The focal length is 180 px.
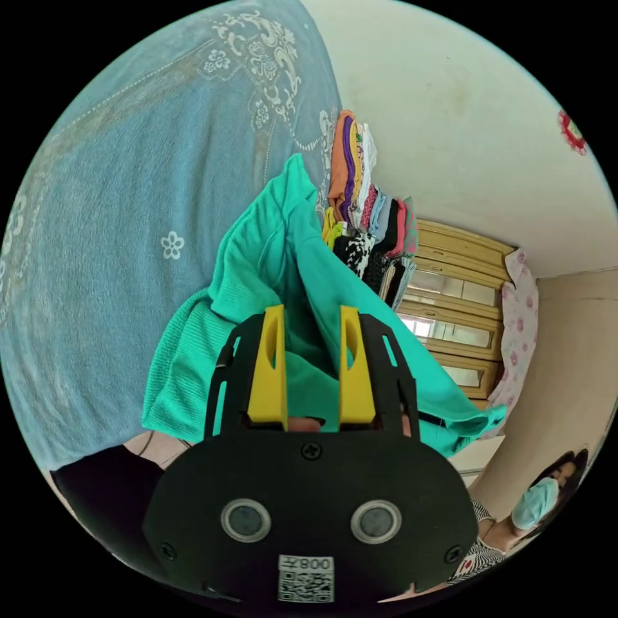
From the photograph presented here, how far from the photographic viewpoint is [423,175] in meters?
0.913

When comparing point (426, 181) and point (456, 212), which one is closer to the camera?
point (426, 181)

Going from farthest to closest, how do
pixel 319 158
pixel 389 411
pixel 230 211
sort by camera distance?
pixel 319 158
pixel 230 211
pixel 389 411

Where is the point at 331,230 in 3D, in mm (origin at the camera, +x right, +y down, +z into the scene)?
(64, -284, 580)

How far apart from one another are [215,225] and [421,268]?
1.779m

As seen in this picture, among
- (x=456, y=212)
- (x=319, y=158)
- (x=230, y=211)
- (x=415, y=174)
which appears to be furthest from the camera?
(x=456, y=212)

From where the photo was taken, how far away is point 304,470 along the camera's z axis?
0.042 meters

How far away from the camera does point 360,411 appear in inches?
2.49

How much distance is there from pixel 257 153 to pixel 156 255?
210 mm

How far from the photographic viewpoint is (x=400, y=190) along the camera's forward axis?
117.8cm

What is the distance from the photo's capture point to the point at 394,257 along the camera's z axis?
1193 millimetres

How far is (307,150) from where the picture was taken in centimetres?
34.6

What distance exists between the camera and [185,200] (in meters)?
0.127

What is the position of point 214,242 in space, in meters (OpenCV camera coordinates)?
(-0.111, -0.080, 0.177)

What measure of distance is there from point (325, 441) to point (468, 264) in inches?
81.76

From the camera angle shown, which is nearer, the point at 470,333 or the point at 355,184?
the point at 355,184

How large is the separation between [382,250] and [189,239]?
49.10 inches

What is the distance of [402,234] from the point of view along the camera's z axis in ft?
3.636

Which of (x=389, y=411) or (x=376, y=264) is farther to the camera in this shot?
(x=376, y=264)

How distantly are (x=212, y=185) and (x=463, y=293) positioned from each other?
2042 millimetres

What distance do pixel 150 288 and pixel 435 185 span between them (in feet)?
5.454

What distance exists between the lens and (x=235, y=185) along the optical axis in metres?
0.181

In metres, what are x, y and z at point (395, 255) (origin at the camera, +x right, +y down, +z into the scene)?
(0.598, -0.414, 1.190)
